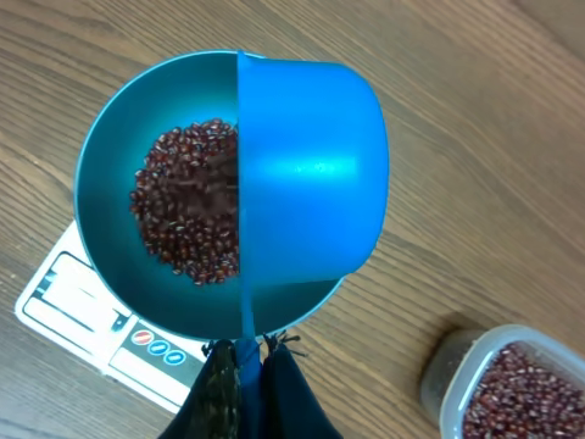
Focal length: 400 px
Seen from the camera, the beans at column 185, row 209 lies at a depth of 0.266 m.
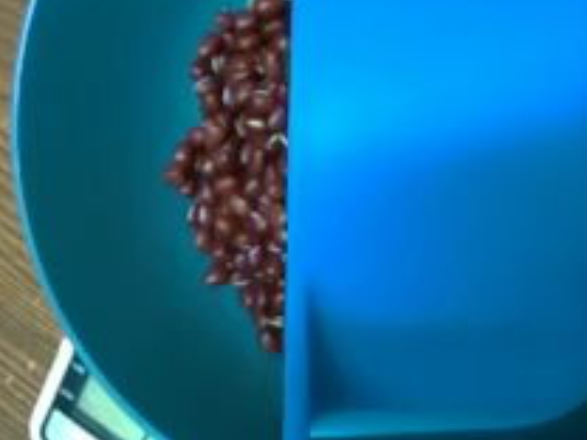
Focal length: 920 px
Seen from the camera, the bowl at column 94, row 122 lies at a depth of 0.234 m.
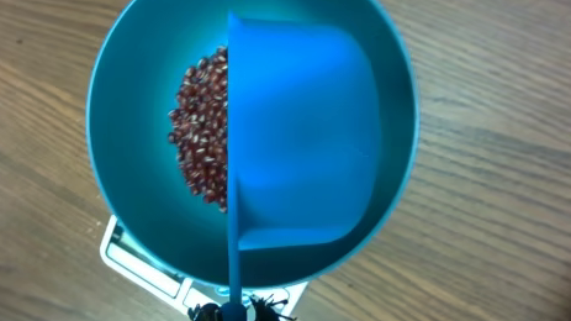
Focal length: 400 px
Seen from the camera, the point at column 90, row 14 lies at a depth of 0.313 m.
